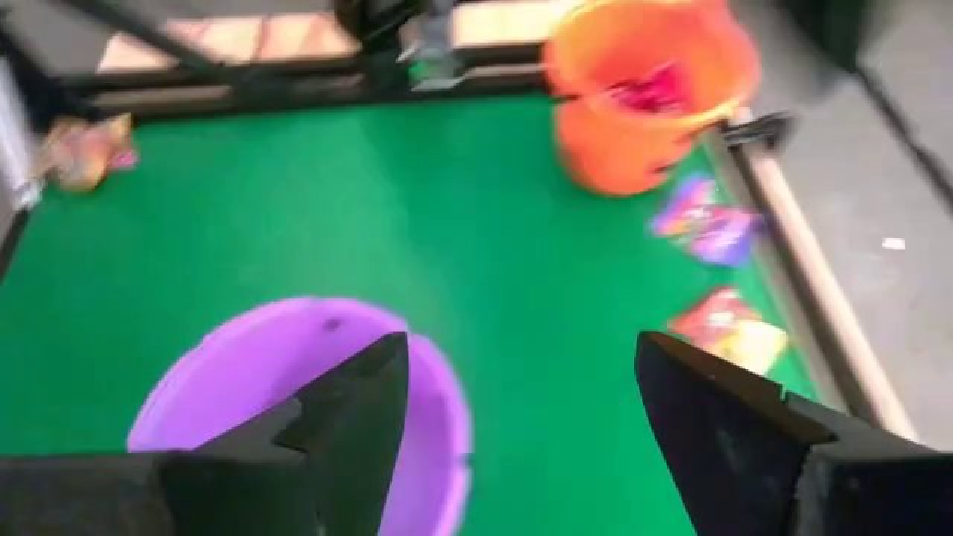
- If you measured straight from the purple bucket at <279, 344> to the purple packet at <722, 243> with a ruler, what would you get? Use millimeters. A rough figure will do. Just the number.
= 399
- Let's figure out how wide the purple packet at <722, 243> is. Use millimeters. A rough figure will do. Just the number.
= 51
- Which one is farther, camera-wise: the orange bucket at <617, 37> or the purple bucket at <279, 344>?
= orange bucket
